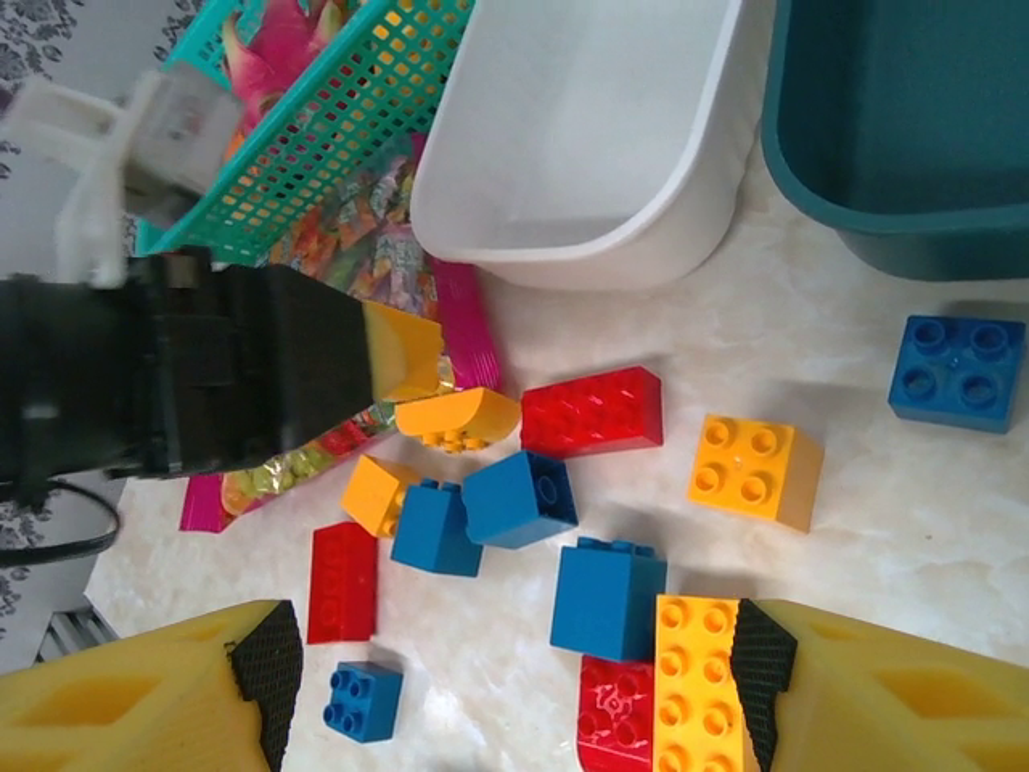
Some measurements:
If an object sitting exactly at the photo's centre swapped places with the yellow brick at pixel (756, 467), which way would that object move, right or left?
=> Right
On a mirror-reversed display of this view, which side of the yellow brick at pixel (756, 467) would the blue lego at pixel (955, 377) show up on, left or right?
=> Left
To avoid crossing, the arm entering from the image's right edge should take which object, the blue brick at pixel (608, 583) or the blue lego at pixel (955, 377)?
=> The blue lego
